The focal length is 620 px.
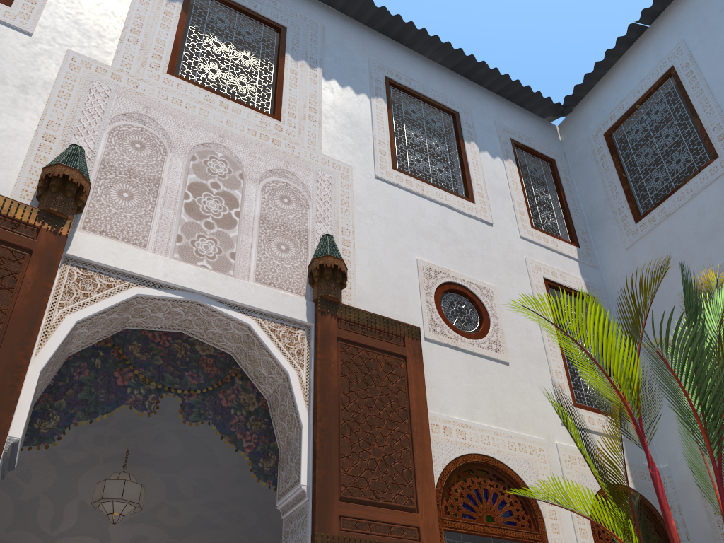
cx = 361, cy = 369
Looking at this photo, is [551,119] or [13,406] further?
[551,119]

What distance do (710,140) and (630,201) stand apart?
0.63 metres

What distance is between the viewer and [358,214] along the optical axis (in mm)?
3481

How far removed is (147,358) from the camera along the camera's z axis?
2.72 metres

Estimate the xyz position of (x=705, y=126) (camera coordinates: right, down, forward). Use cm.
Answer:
(221, -156, 398)

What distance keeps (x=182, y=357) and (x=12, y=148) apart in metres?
1.11

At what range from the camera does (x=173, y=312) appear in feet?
8.88

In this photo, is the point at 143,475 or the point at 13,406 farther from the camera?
the point at 143,475

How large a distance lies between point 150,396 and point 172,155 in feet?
3.96

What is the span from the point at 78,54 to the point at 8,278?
1.46 meters

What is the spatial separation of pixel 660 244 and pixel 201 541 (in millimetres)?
3780

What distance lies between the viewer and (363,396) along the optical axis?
9.08 ft

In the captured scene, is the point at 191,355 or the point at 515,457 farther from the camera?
the point at 515,457

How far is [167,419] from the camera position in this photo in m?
4.83

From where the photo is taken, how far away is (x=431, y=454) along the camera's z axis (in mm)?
2792

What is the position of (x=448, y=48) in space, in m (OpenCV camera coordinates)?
(0.67, -2.46, 4.76)

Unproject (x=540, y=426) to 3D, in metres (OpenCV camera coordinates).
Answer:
(0.97, 0.31, 3.35)

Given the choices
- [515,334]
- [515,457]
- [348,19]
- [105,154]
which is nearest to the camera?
[105,154]

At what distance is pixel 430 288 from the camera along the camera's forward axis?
11.4 feet

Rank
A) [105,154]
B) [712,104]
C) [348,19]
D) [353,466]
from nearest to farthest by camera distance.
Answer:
[353,466]
[105,154]
[712,104]
[348,19]

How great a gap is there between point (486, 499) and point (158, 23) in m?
3.11

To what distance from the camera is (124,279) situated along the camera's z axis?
2.54 metres

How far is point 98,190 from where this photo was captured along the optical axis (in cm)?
269
